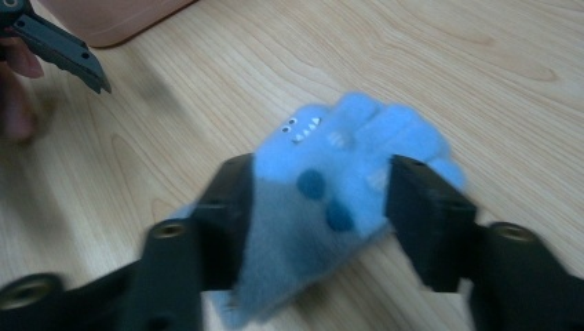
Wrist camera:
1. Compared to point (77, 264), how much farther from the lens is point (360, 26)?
5.4 centimetres
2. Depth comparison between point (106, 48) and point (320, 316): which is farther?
point (106, 48)
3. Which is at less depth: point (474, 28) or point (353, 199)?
point (353, 199)
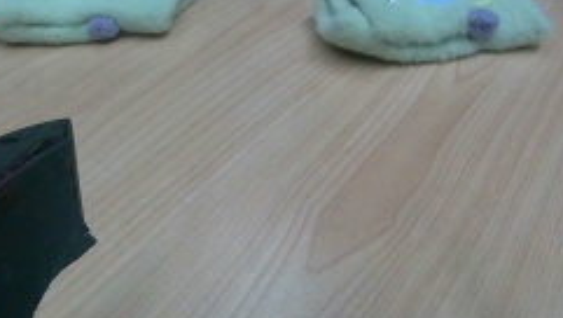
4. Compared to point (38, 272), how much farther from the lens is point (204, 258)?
8.5 centimetres
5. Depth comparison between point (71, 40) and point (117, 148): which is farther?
point (71, 40)
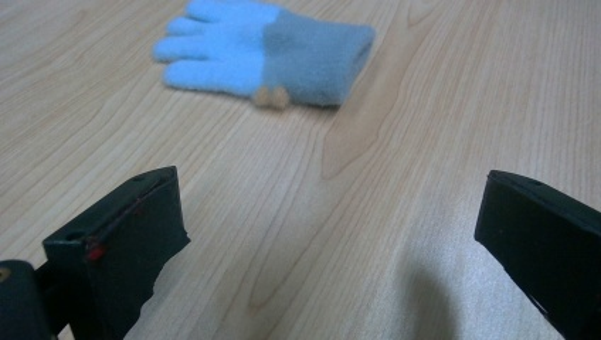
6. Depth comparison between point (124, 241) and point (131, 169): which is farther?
point (131, 169)
